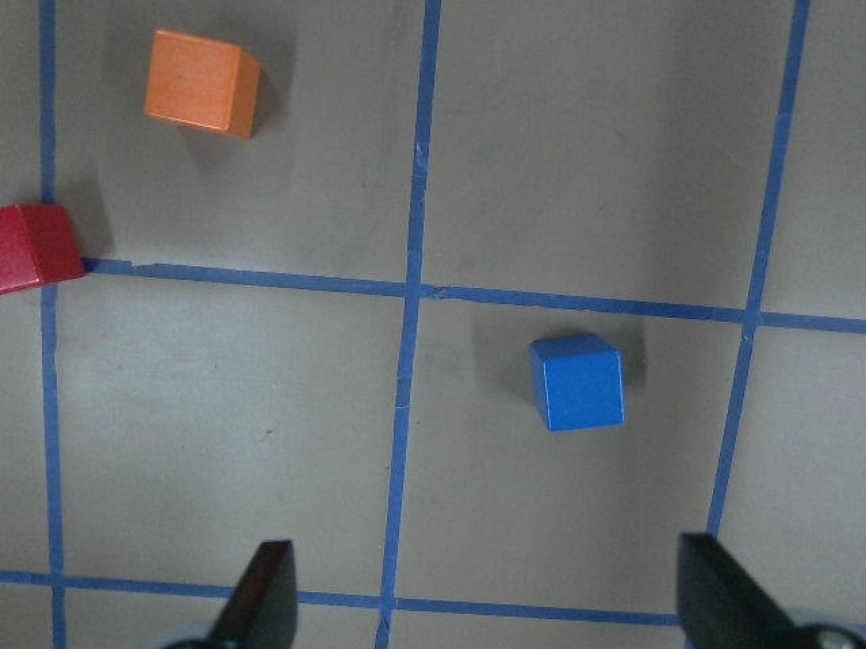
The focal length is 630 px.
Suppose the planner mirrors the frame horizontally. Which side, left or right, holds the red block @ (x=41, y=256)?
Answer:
right
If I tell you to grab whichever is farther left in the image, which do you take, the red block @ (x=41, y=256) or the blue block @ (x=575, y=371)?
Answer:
the red block
